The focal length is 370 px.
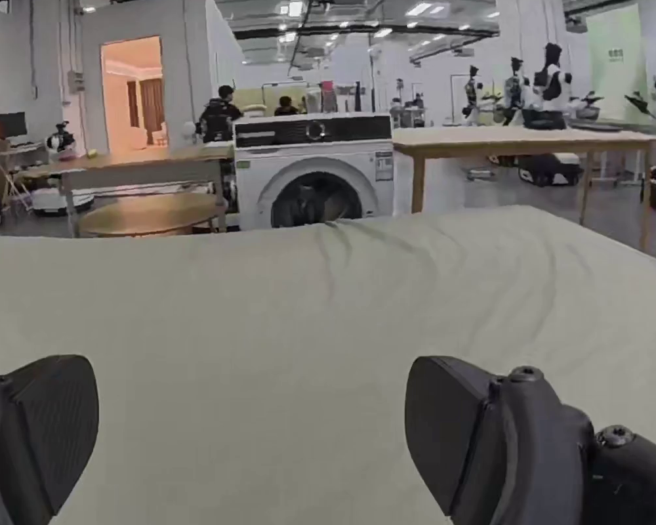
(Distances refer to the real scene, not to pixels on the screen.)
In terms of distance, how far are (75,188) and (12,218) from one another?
2734 millimetres

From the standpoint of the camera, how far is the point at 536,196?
3516mm

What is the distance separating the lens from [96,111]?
516.7 cm

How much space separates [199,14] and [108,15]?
1.672m

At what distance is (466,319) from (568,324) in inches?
6.31

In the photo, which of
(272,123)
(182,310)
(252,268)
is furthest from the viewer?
(272,123)

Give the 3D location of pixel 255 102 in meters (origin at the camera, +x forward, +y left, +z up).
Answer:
(6.877, 1.395, 3.201)

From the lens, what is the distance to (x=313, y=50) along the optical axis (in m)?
7.116

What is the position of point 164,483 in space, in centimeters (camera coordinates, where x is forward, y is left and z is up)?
(28.1, 13.2, -20.7)

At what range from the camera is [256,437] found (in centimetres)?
34.8

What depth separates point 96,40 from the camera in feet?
15.366

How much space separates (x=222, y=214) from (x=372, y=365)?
4.384ft

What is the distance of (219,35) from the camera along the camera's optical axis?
6.020 metres

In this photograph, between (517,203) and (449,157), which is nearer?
(449,157)

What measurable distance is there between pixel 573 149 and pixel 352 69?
684.1 cm

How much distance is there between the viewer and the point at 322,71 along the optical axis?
7.213 meters

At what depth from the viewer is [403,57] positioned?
23.386 ft

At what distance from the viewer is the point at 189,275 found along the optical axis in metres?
0.693

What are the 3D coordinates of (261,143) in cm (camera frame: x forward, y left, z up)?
(124.7, 22.9, 41.7)

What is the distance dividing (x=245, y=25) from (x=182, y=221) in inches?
304.16

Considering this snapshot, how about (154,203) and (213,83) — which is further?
(213,83)

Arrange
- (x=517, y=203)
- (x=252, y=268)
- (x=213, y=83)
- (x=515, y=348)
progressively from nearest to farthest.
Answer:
(x=515, y=348) → (x=252, y=268) → (x=517, y=203) → (x=213, y=83)

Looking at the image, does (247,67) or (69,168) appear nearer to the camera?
(69,168)
